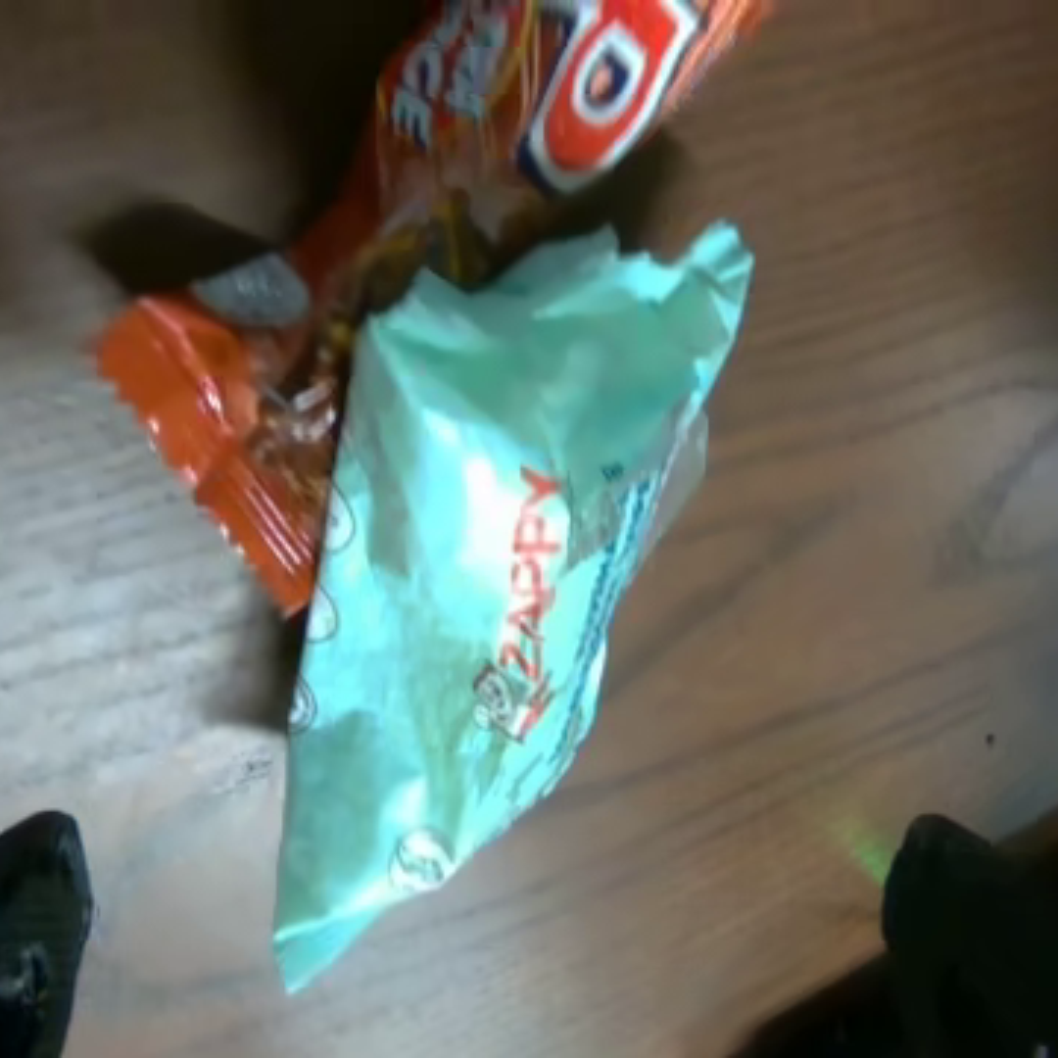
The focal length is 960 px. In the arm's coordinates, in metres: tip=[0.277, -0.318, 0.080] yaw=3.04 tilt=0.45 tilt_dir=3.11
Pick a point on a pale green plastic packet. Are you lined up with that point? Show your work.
Pale green plastic packet: at (527, 386)
Where the gripper would land: (335, 652)
Error right in the image: about 0.025 m
Error up in the image: about 0.037 m
Image right, in the arm's axes = (cos(yaw), sin(yaw)) = (cos(3.04), sin(3.04)) = (-0.995, 0.101)
Image up, in the arm's axes = (-sin(yaw), cos(yaw)) = (-0.101, -0.995)
Move = error right * image right + error up * image up = 0.025 * (-0.995, 0.101) + 0.037 * (-0.101, -0.995) = (-0.029, -0.034) m
New position = tip + move = (0.277, -0.318) + (-0.029, -0.034) = (0.248, -0.352) m
Distance to move = sqrt((-0.029)^2 + (-0.034)^2) = 0.045 m
Lined up (within 0.02 m)? 0.045 >= 0.02, so no
